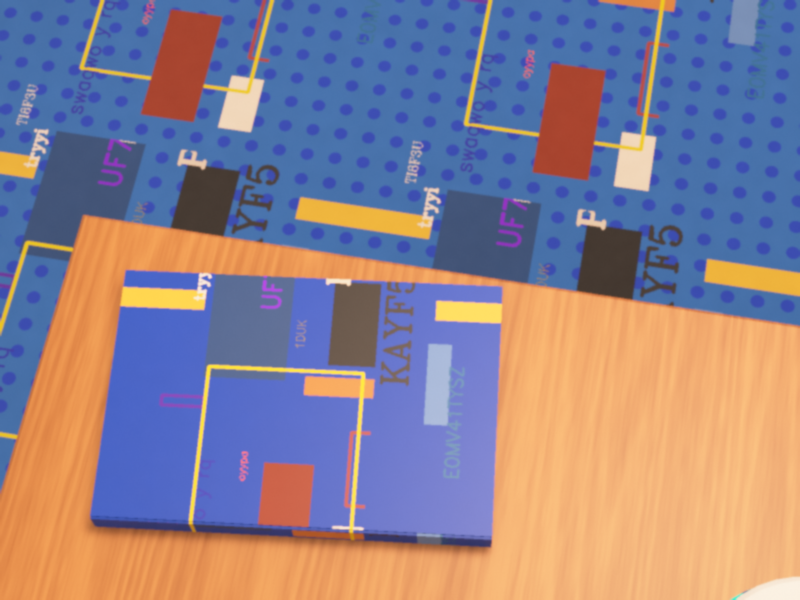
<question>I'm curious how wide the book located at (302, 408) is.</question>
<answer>0.118m</answer>
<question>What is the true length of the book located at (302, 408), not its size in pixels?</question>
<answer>0.169m</answer>
